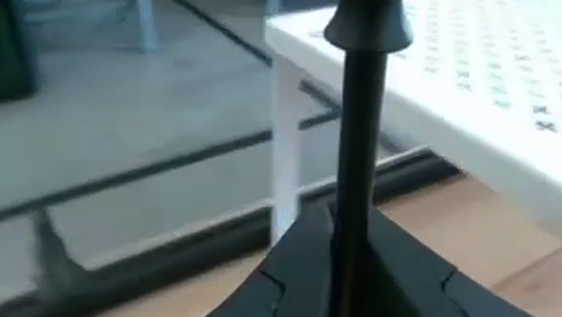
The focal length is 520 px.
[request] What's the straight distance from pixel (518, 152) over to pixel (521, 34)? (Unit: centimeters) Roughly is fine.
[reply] 12 centimeters
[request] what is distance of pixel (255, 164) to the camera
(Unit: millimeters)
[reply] 1941 millimeters
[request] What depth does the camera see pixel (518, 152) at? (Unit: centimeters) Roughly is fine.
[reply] 14 centimeters
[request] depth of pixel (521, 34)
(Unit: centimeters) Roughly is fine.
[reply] 24 centimeters
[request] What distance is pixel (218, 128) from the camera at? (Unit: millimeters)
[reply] 2174 millimeters
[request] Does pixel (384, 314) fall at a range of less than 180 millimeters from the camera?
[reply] yep
